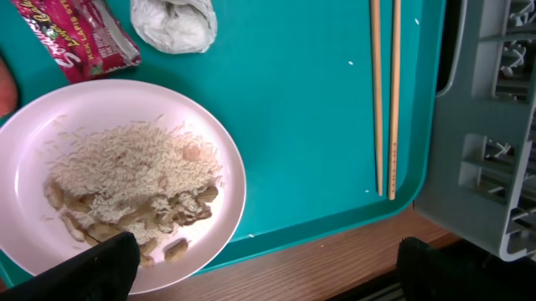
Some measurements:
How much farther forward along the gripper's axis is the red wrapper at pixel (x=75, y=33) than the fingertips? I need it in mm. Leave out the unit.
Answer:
125
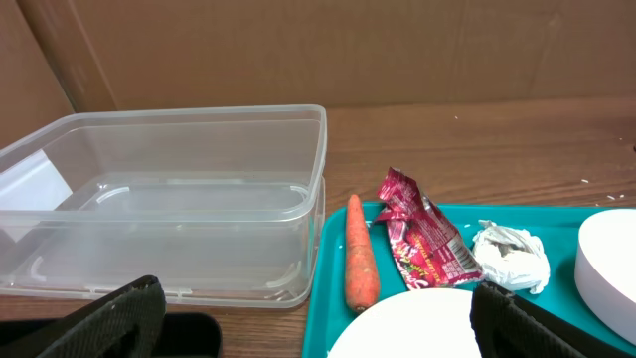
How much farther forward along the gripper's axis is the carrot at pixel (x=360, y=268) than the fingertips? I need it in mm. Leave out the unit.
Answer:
134
